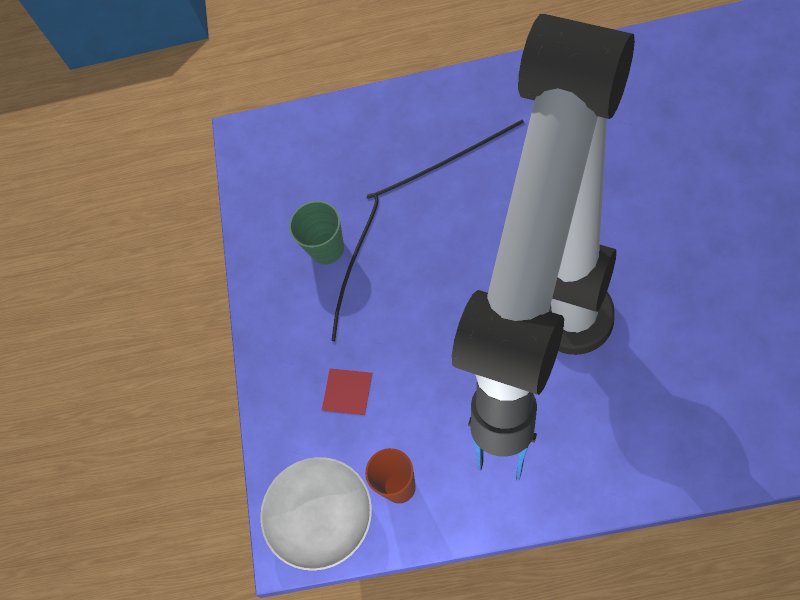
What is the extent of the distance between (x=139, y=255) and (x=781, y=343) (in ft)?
5.36

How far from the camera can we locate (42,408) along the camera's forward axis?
2.65 m

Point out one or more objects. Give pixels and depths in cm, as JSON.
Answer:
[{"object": "cup", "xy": [318, 230], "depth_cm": 190.1}]

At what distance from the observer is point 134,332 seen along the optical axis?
8.834 feet

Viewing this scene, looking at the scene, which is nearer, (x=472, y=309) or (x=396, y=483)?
(x=472, y=309)

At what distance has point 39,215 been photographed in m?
2.87

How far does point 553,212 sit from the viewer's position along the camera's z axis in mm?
1213

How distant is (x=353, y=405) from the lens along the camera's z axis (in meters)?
1.78

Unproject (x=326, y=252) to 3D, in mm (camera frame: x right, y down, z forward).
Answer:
(-121, -78, 1839)

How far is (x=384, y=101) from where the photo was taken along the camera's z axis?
2.00 meters

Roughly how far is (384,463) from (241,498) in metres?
0.89

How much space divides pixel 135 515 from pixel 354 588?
53.1 cm

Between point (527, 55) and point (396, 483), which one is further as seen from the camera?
point (396, 483)

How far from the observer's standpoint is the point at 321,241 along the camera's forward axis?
1.91 m

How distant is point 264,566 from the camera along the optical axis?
170.8cm

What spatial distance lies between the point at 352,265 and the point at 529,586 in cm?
85.2

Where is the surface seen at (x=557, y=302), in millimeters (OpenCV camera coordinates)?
(232, 4, 1655)
